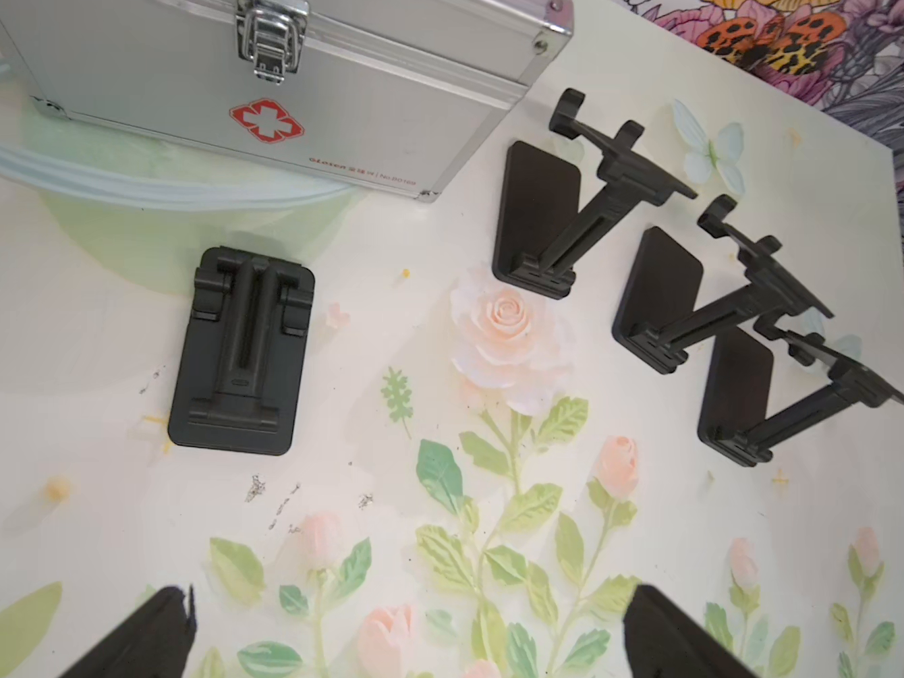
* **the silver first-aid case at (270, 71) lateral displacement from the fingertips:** Left 6.9 centimeters.
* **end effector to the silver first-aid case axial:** 19.2 centimeters.
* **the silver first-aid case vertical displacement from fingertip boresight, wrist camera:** Up 10.4 centimeters.
